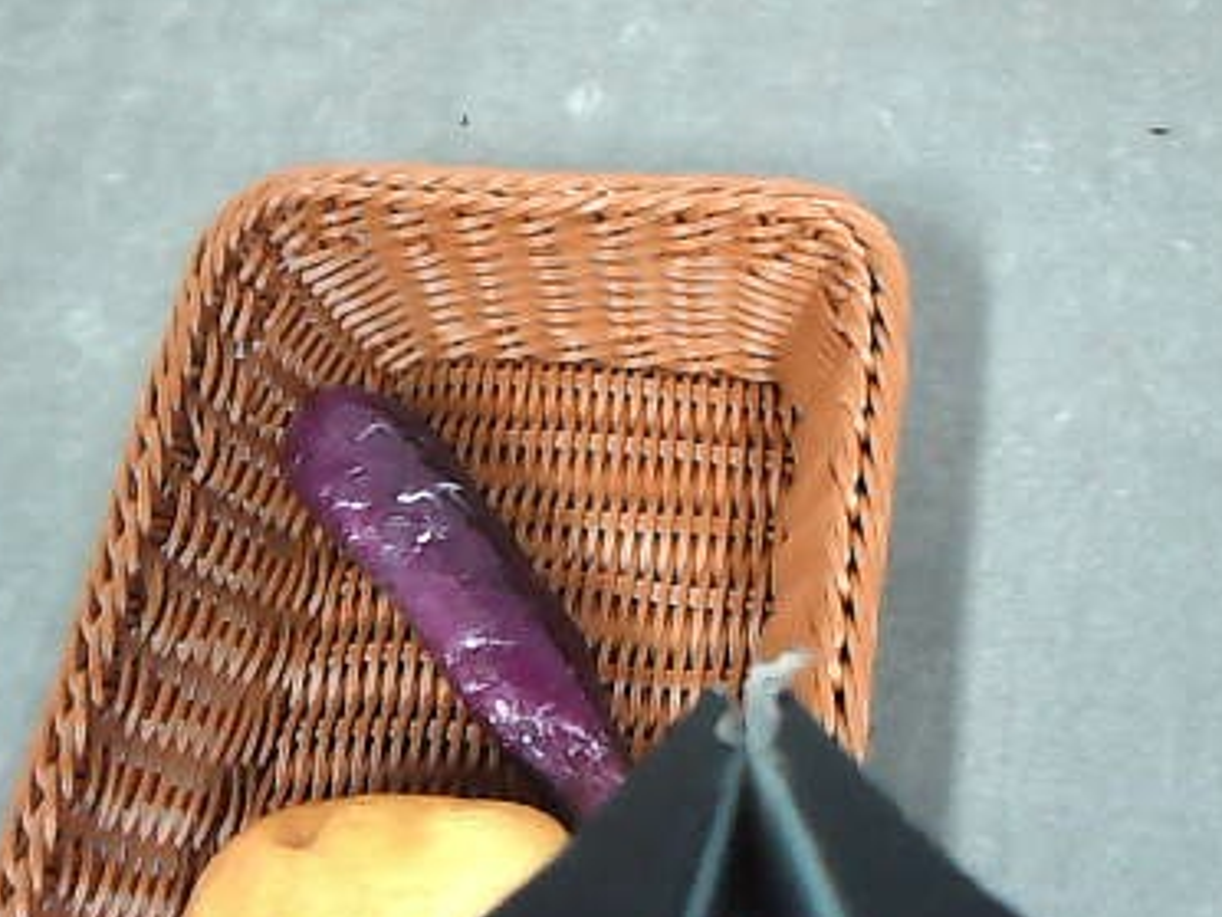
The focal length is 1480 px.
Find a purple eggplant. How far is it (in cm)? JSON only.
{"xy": [369, 468], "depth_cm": 37.6}
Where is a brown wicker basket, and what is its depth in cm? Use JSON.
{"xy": [661, 363], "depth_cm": 42.6}
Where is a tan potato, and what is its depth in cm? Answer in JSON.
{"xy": [326, 898], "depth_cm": 31.8}
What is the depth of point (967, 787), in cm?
38.5
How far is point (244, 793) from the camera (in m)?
0.38
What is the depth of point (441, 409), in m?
0.43
